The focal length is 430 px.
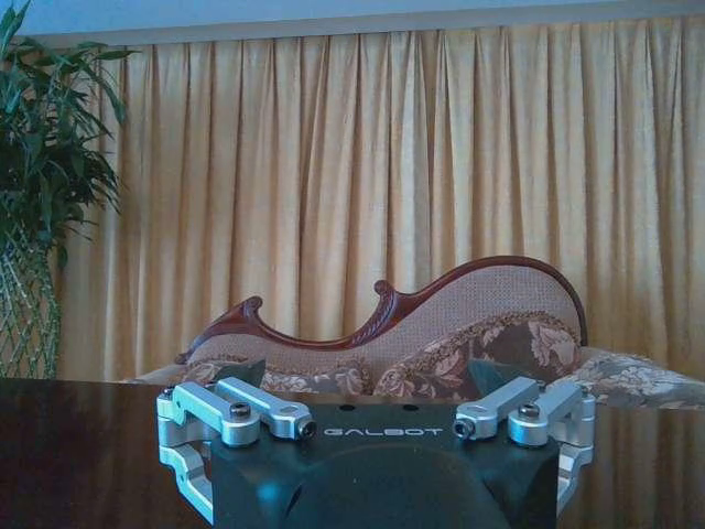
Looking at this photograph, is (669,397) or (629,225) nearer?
(669,397)

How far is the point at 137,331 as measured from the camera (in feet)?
8.036

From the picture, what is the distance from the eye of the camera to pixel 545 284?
5.624ft

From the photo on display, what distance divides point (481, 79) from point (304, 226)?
49.80 inches

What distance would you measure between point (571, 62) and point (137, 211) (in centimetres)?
256.4

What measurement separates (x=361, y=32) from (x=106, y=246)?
1.913 m

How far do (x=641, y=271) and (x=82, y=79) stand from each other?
9.929 feet

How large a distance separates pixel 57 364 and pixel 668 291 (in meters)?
3.402

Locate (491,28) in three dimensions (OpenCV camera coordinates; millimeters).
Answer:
(793, -1320, 2359)

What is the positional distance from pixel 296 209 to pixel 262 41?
1.011 m

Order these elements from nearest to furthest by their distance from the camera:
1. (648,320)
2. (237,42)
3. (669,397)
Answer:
(669,397), (648,320), (237,42)

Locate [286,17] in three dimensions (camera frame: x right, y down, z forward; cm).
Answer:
(-30.7, -126.2, 215.8)

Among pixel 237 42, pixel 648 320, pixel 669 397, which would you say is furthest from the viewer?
pixel 237 42

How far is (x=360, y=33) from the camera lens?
7.915 feet

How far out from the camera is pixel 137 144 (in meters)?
2.529

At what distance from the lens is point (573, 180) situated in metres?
2.266

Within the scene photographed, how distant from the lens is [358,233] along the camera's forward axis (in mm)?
2391

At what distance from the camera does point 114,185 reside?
214.6 cm

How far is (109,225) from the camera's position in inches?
98.79

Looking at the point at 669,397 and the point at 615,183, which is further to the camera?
the point at 615,183

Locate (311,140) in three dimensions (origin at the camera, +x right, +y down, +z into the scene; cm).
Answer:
(-20.6, -71.5, 242.9)

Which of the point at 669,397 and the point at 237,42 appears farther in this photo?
the point at 237,42

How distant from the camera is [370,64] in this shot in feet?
7.896
